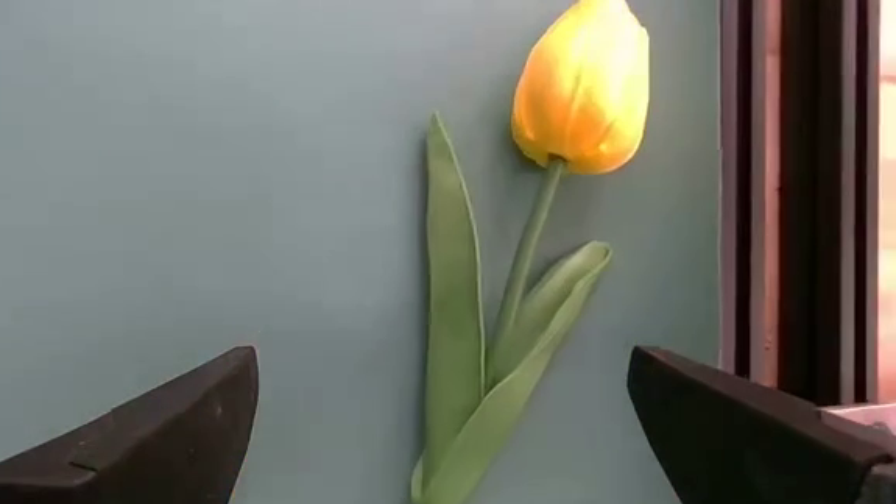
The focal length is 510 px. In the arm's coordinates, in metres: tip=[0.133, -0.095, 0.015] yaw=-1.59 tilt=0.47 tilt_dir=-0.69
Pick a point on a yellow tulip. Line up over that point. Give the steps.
Yellow tulip: pixel (582, 92)
Spot straight below the gripper: (402, 346)
Gap right in the image ≈ 0.045 m
Gap up in the image ≈ 0.071 m
Image right, in the arm's axes = (cos(yaw), sin(yaw)) = (cos(-1.59), sin(-1.59)) = (-0.019, -1.000)
Image up, in the arm's axes = (-sin(yaw), cos(yaw)) = (1.000, -0.019)
Move = gap right × image right + gap up × image up = 0.045 × (-0.019, -1.000) + 0.071 × (1.000, -0.019) = (0.070, -0.046) m
Goal = tip + move = (0.133, -0.095) + (0.070, -0.046) = (0.203, -0.141) m
Length of the move = √(0.070² + (-0.046)²) = 0.084 m
Already lined up (within 0.02 m)? 0.084 ≥ 0.02, so no
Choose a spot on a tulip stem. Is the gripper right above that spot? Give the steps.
Tulip stem: pixel (558, 166)
Spot straight below the gripper: (402, 346)
Gap right in the image ≈ 0.047 m
Gap up in the image ≈ 0.054 m
Image right, in the arm's axes = (cos(yaw), sin(yaw)) = (cos(-1.59), sin(-1.59)) = (-0.019, -1.000)
Image up, in the arm's axes = (-sin(yaw), cos(yaw)) = (1.000, -0.019)
Move = gap right × image right + gap up × image up = 0.047 × (-0.019, -1.000) + 0.054 × (1.000, -0.019) = (0.053, -0.048) m
Goal = tip + move = (0.133, -0.095) + (0.053, -0.048) = (0.186, -0.143) m
Length of the move = √(0.053² + (-0.048)²) = 0.072 m
Lined up (within 0.02 m)? 0.072 ≥ 0.02, so no
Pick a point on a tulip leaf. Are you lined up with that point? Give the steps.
Tulip leaf: pixel (454, 365)
Spot straight below the gripper: (402, 346)
Gap right in the image ≈ 0.014 m
Gap up in the image ≈ -0.006 m
Image right, in the arm's axes = (cos(yaw), sin(yaw)) = (cos(-1.59), sin(-1.59)) = (-0.019, -1.000)
Image up, in the arm's axes = (-sin(yaw), cos(yaw)) = (1.000, -0.019)
Move = gap right × image right + gap up × image up = 0.014 × (-0.019, -1.000) + (-0.006) × (1.000, -0.019) = (-0.006, -0.014) m
Goal = tip + move = (0.133, -0.095) + (-0.006, -0.014) = (0.127, -0.109) m
Length of the move = √((-0.006)² + (-0.014)²) = 0.015 m
Lined up (within 0.02 m)? 0.015 < 0.02, so yes
